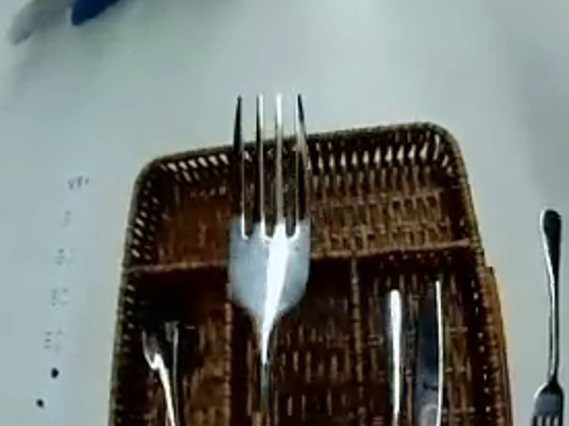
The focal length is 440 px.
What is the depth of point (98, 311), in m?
0.361
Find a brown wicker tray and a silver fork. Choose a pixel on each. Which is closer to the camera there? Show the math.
Brown wicker tray: pixel (390, 193), depth ≈ 33.7 cm
Silver fork: pixel (270, 240), depth ≈ 13.5 cm
Compare the depths: 13.5 < 33.7
Closer to the camera: silver fork
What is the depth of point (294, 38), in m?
0.451
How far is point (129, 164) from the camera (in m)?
0.427
